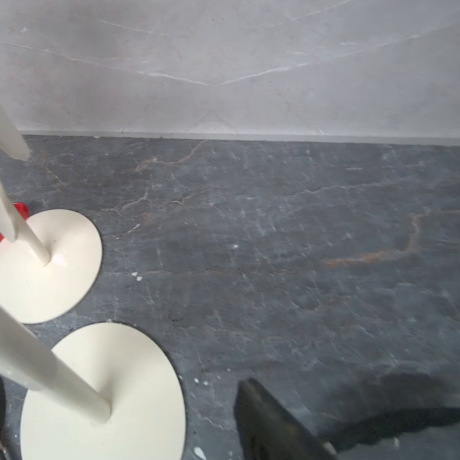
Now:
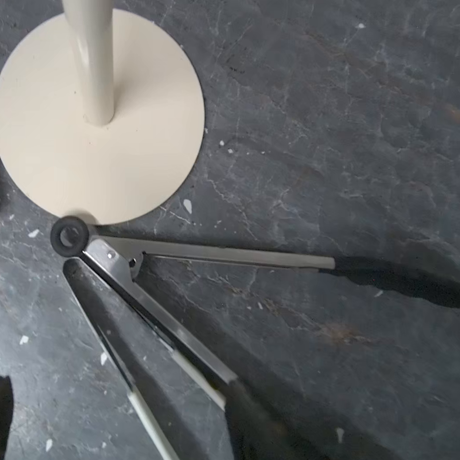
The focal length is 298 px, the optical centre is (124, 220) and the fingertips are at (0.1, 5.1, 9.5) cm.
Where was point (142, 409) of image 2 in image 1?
out of view
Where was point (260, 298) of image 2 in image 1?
out of view
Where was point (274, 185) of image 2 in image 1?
[252, 392]
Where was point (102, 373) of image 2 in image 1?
out of view
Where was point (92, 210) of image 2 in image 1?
out of view
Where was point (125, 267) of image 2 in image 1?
out of view
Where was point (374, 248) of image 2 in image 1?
[360, 401]
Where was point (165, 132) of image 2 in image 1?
[153, 398]
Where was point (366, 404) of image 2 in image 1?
out of view
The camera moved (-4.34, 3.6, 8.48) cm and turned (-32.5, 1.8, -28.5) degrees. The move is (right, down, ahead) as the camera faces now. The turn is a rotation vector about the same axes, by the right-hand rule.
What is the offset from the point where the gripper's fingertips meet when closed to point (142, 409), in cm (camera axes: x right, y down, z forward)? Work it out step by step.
Same point in image 1: out of view, so can't triangulate
Depth ≈ 17.5 cm
Right of the camera ≈ 1.1 cm
Down from the camera ≈ 10.4 cm
Offset = (right, down, depth) − fingertips = (1.1, 10.4, 17.5) − (0.1, 5.1, 9.5) = (1.0, 5.3, 8.0) cm
Would the fingertips close on that exact spot? no
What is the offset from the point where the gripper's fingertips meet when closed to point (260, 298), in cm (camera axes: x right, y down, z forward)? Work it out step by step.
Same point in image 1: out of view, so can't triangulate
Depth ≈ 18.9 cm
Right of the camera ≈ 8.7 cm
Down from the camera ≈ 4.6 cm
Offset = (right, down, depth) − fingertips = (8.7, 4.6, 18.9) − (0.1, 5.1, 9.5) = (8.6, -0.5, 9.4) cm
Would the fingertips close on that exact spot? no
